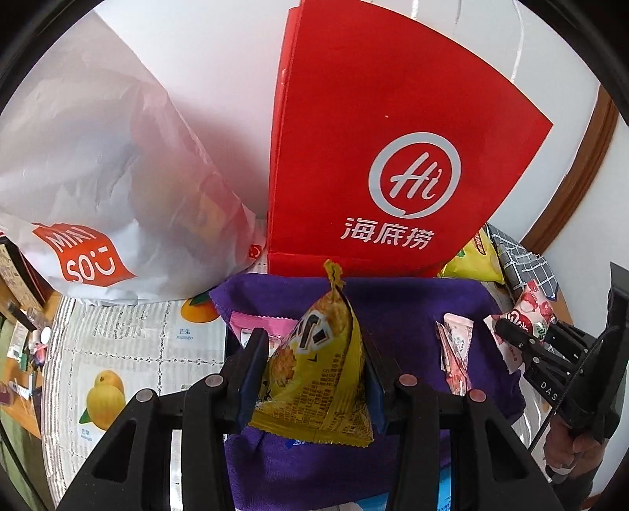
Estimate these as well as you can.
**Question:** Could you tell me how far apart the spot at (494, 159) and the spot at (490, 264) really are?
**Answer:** 247 mm

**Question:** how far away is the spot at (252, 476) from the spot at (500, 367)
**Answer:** 306 mm

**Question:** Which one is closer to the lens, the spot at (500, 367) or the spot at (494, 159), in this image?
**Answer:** The spot at (494, 159)

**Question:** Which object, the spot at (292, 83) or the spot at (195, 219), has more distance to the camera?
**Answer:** The spot at (195, 219)

